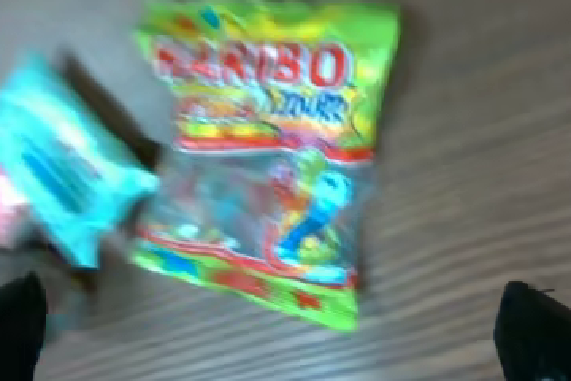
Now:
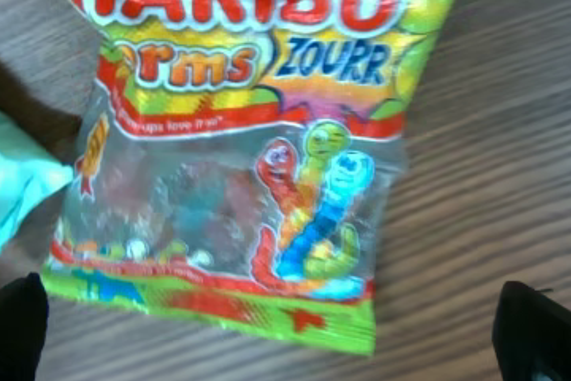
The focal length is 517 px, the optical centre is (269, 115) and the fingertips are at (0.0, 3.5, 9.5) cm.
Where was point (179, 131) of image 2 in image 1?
[213, 148]
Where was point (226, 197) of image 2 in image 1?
[246, 198]
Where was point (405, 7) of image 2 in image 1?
[353, 71]
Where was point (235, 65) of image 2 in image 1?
[244, 108]
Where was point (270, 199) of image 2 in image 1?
[275, 202]
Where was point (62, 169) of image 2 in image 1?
[150, 175]
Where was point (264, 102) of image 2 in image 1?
[266, 132]
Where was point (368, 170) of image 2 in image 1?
[347, 188]
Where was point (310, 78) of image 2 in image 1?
[294, 117]
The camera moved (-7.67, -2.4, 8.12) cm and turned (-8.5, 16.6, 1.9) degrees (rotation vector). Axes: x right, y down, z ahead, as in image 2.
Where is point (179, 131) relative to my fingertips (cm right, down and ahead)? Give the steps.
Same point in image 1: (213, 148)
Lens distortion: small
Corrected for the turn = (213, 148) rotated by (8.5, -16.6, -1.9) degrees = (51, 75)
Disparity in x = 51 - 179 = -128 px
Pixels from centre = 51 - 269 = -218 px
Depth = (focal length * move right - pixels from centre * move ahead) / disparity = (517 * (-7.67) - (-218) * 8.12) / (-128) = (-3965.39 - (-1770.16)) / (-128) = -2195.23 / (-128) = 17.2 cm
Right of the camera = (x - centre x) * depth / focal length = (179 - 269) * 17.2 / 517 = -3.0 cm
Down from the camera = (y - centre y) * depth / focal length = (131 - 115) * 17.2 / 517 = 0.5 cm
Offset = (right, down, depth) - fingertips = (-3.0, 0.5, 17.2) - (0.0, 3.5, 9.5) = (-3.0, -3.0, 7.7) cm
Between the fingers? no
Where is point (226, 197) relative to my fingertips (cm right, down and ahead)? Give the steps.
Same point in image 1: (246, 198)
Lens distortion: small
Corrected for the turn = (246, 198) rotated by (8.5, -16.6, -1.9) degrees = (92, 126)
Disparity in x = 92 - 226 = -134 px
Pixels from centre = 92 - 269 = -177 px
Depth = (focal length * move right - pixels from centre * move ahead) / disparity = (517 * (-7.67) - (-177) * 8.12) / (-134) = (-3965.39 - (-1437.24)) / (-134) = -2528.15 / (-134) = 18.9 cm
Right of the camera = (x - centre x) * depth / focal length = (226 - 269) * 18.9 / 517 = -1.6 cm
Down from the camera = (y - centre y) * depth / focal length = (197 - 115) * 18.9 / 517 = 3.0 cm
Offset = (right, down, depth) - fingertips = (-1.6, 3.0, 18.9) - (0.0, 3.5, 9.5) = (-1.6, -0.5, 9.4) cm
Between the fingers? no
